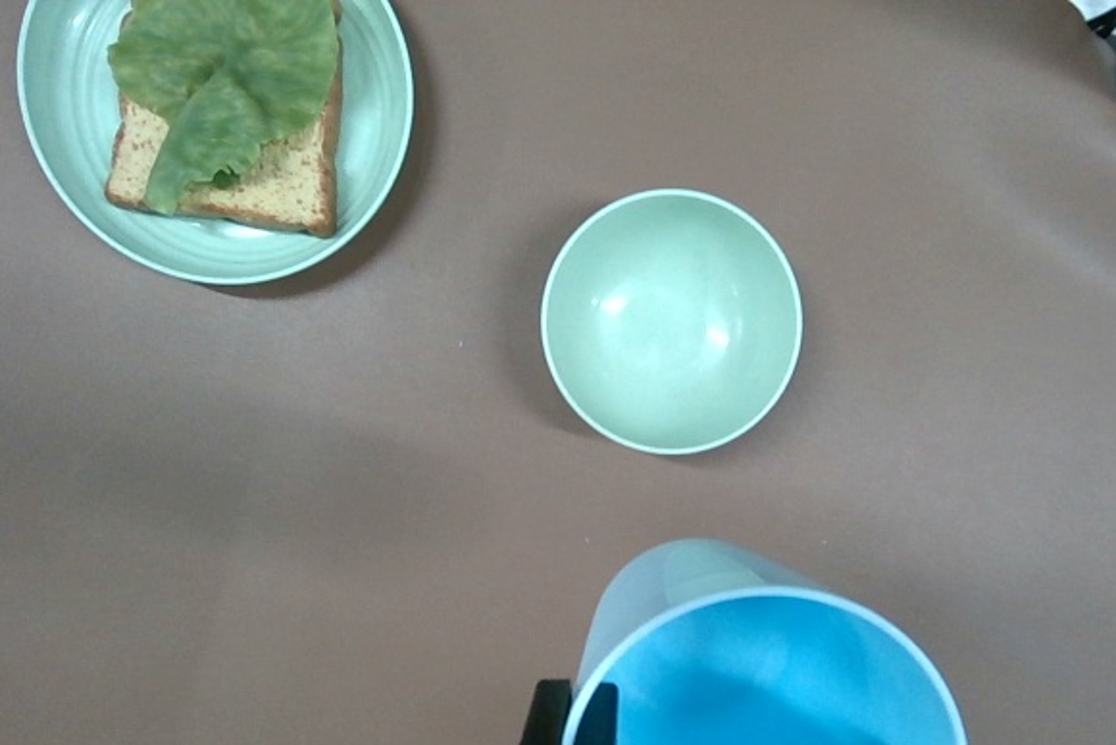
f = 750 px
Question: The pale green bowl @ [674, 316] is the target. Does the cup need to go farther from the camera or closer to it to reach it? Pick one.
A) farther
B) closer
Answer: A)

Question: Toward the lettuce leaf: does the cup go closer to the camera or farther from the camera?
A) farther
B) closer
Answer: A)

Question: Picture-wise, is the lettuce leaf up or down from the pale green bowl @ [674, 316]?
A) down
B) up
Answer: B)

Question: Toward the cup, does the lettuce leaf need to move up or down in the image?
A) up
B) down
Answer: B)

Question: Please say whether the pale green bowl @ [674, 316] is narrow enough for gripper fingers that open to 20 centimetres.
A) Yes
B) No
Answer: A)

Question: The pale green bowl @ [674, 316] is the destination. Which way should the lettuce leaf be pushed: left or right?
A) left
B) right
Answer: B)

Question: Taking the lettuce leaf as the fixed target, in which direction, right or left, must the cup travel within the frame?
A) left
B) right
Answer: A)

